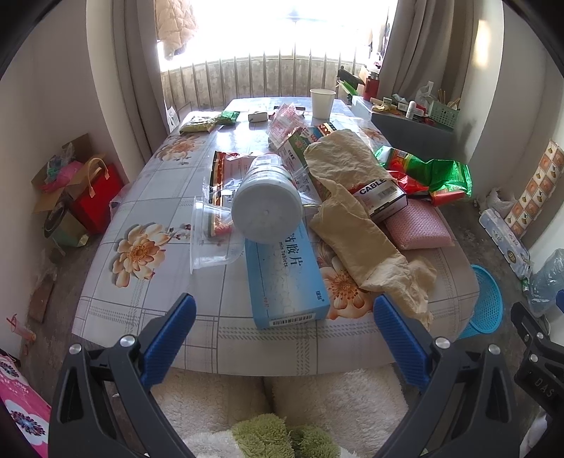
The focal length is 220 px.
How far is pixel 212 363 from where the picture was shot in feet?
0.60

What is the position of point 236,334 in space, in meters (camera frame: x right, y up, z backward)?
(-0.046, -0.098, -0.201)

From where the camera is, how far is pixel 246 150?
432mm

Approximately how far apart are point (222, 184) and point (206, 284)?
18.1cm

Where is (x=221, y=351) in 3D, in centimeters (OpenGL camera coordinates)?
(-6.1, -11.4, -19.0)

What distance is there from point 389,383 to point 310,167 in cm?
29.7

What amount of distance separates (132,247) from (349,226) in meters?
0.30

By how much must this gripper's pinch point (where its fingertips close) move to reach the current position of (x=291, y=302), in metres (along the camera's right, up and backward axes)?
(0.008, -0.024, -0.059)

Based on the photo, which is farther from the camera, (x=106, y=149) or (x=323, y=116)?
(x=106, y=149)

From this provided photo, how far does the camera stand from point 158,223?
29.7cm

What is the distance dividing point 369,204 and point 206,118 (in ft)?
1.75

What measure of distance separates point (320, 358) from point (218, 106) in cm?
250.2

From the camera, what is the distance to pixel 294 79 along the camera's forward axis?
5.862 ft

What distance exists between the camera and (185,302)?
0.318 feet

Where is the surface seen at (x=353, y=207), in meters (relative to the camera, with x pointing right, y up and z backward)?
(0.085, 0.035, -0.248)

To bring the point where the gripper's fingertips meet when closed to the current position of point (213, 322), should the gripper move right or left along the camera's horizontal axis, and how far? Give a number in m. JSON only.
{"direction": "left", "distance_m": 0.071}

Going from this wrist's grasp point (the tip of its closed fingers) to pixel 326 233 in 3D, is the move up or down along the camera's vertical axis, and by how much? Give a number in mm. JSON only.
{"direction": "up", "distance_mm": 40}

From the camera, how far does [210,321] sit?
0.21m

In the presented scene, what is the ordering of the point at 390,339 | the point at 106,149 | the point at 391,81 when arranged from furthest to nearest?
the point at 391,81
the point at 106,149
the point at 390,339

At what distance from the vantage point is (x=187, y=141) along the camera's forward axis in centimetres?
48.5

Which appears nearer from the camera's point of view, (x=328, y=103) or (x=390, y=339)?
(x=390, y=339)

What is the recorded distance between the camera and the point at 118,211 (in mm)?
320

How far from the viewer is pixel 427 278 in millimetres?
219

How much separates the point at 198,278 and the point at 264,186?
138mm

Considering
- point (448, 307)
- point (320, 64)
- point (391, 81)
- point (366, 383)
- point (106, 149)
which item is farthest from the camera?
point (320, 64)

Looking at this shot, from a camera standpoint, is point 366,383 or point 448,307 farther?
point 448,307

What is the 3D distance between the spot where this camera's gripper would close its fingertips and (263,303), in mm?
66
